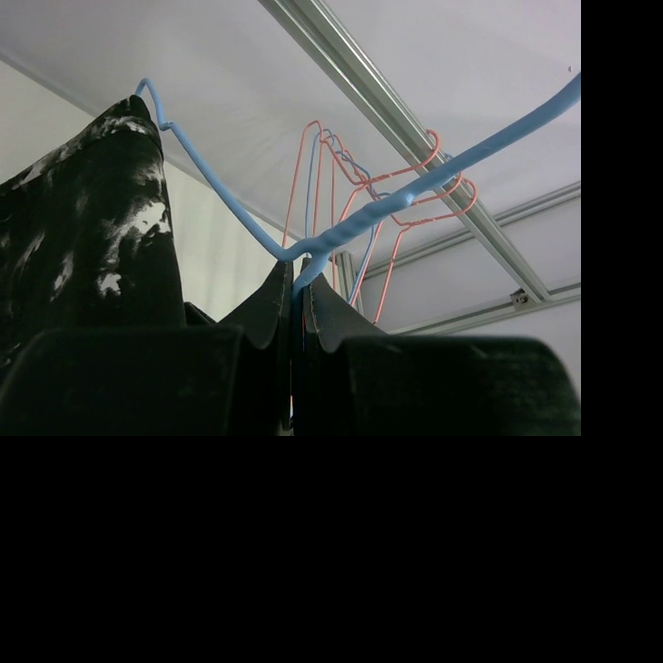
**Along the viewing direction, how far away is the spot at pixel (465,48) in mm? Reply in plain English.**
The depth is 585 millimeters.

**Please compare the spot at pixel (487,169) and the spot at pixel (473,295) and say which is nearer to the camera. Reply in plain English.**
That's the spot at pixel (487,169).

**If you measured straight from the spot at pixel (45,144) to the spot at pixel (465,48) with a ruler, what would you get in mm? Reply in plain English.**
Close to 711 millimeters.

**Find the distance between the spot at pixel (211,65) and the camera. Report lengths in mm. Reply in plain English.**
It's 626 millimeters away.

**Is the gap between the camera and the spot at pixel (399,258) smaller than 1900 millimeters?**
yes

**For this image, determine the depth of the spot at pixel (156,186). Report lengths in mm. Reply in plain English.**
About 237 millimeters from the camera.

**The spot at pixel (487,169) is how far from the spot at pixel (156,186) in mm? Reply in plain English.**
The distance is about 800 millimeters.

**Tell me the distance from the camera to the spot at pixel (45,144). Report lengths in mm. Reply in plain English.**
About 575 millimeters from the camera.

